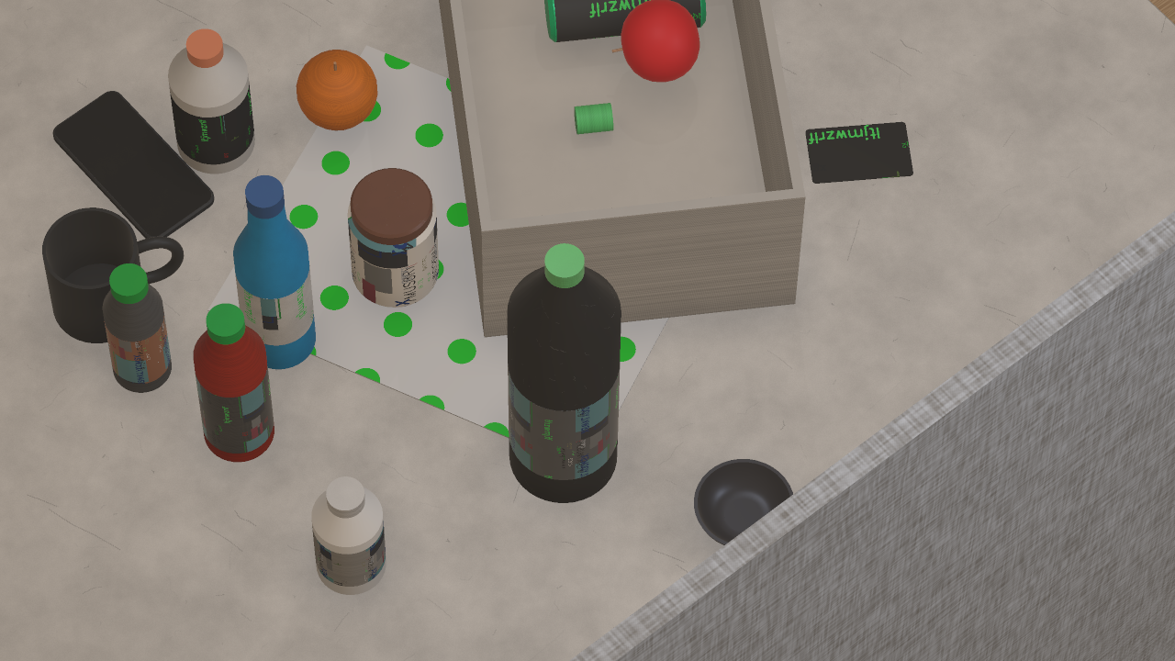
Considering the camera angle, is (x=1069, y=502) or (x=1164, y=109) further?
(x=1164, y=109)

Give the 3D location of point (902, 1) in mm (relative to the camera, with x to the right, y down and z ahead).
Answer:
(273, -284, 3871)

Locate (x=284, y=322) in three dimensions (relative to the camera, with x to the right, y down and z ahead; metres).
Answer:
(-0.245, -0.006, 3.619)

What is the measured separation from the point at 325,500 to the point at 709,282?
38.5cm

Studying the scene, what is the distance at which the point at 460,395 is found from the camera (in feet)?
12.052

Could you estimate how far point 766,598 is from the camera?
3.152m

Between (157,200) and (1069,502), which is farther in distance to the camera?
(157,200)

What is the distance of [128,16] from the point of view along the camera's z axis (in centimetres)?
385.7

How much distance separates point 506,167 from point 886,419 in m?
0.393

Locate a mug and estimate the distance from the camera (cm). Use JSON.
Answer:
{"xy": [90, 266], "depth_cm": 372.8}

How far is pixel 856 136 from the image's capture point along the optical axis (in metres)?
3.802

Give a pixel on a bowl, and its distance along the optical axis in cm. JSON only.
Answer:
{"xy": [737, 497], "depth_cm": 362.6}

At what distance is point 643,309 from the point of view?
3.695 m

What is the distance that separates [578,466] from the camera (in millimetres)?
3574

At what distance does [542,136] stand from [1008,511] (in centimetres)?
62.1

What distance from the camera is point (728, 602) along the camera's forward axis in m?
3.106

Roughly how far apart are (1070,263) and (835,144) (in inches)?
8.86

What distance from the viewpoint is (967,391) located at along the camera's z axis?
123.71 inches
